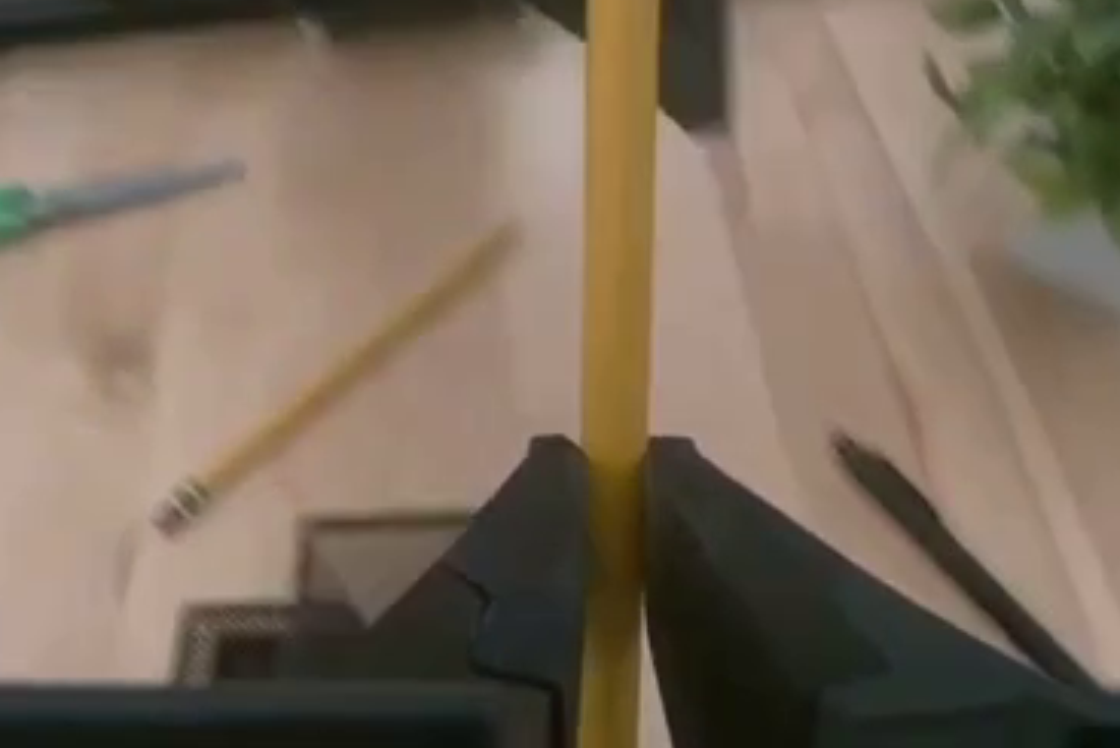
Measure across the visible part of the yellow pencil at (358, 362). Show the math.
Physical size ≈ 18.3 cm
Opposite edges: (156, 526), (517, 234)
Size in pixels = √((517 − 156)² + (526 − 234)²) = 464 px
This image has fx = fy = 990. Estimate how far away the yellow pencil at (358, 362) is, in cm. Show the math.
Depth = focal length × physical size / size in pixels = 990 × 18.3 / 464 = 39.0 cm
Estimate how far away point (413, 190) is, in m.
0.436
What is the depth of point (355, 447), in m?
0.367
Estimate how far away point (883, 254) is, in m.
0.404
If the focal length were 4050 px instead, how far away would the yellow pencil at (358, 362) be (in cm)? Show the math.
Depth = focal length × physical size / size in pixels = 4050 × 18.3 / 464 = 159.7 cm
